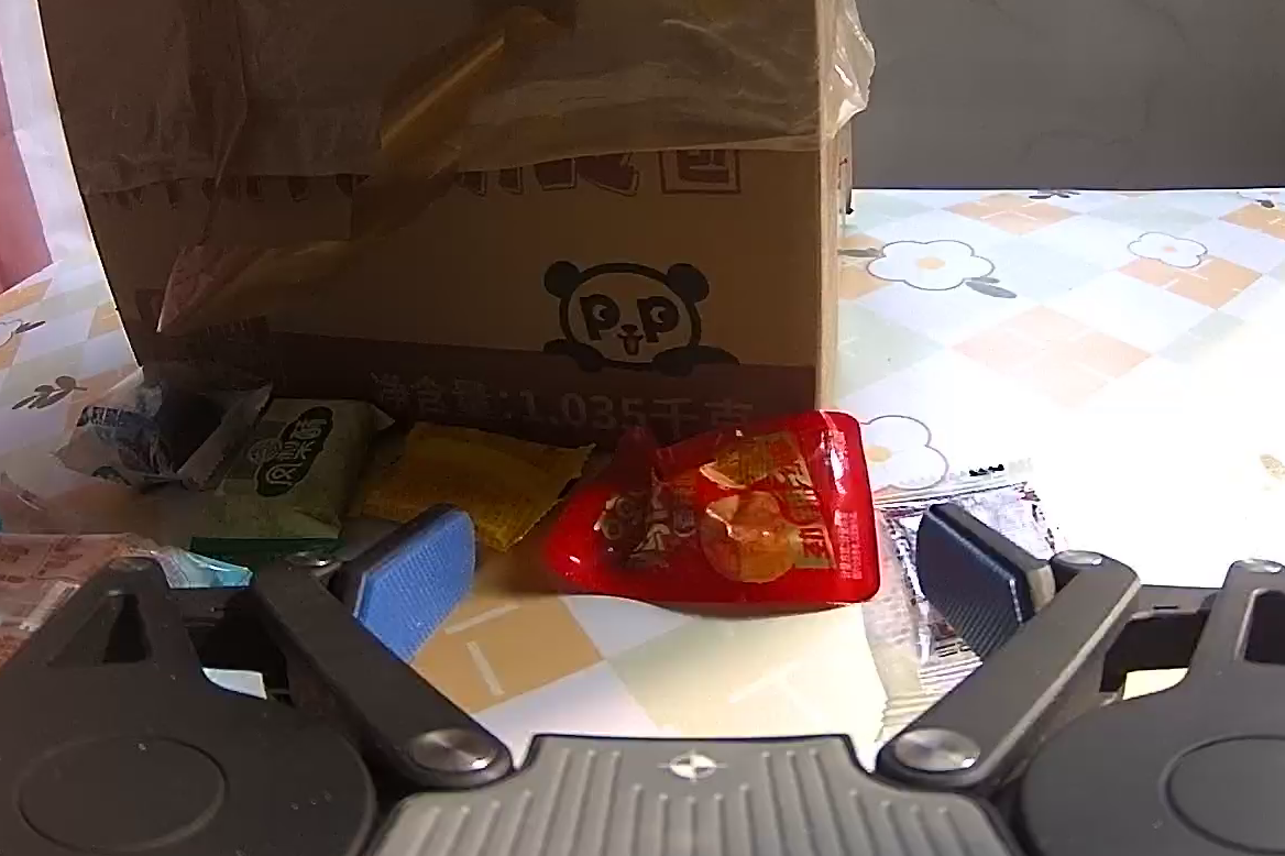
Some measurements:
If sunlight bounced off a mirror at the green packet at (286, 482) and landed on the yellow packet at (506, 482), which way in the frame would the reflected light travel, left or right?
Right.
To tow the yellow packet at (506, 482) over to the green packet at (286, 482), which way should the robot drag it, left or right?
Left.
